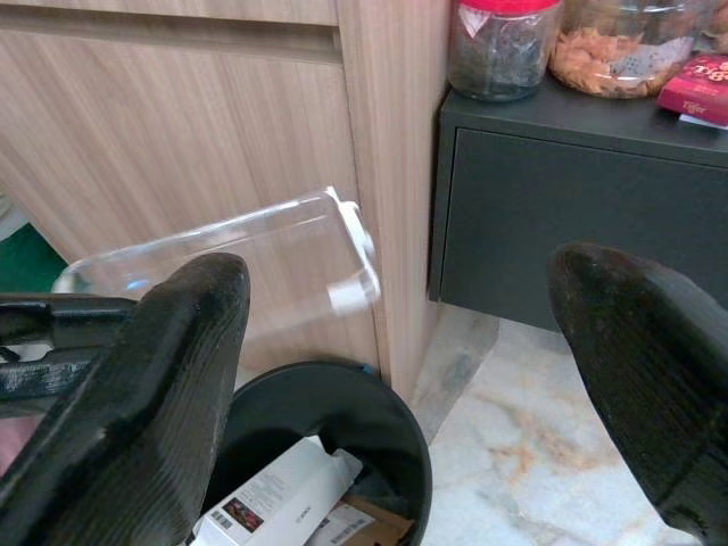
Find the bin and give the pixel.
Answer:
(341, 400)

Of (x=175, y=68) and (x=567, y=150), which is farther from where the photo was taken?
(x=567, y=150)

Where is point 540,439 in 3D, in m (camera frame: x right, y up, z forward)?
(0.323, -0.303, 0.804)

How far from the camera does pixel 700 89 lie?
43.5 cm

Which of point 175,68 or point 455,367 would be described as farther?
point 455,367

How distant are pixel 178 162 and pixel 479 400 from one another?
671 mm

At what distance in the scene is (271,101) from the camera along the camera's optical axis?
35.7 centimetres

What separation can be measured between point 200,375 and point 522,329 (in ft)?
3.100

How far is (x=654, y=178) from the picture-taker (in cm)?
46.5

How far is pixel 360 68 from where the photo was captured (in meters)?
0.303

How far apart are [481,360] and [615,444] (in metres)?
0.868

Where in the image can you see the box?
(290, 253)

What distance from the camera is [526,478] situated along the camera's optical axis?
77.2 centimetres

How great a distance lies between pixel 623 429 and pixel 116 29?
42.4 cm

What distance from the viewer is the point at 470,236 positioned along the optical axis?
0.605m

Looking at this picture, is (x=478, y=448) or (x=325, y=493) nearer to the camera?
(x=325, y=493)

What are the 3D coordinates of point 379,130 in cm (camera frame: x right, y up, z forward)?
(1.7, 10.2, 34.7)

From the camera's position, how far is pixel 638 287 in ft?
0.232

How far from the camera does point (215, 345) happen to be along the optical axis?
7.3 centimetres
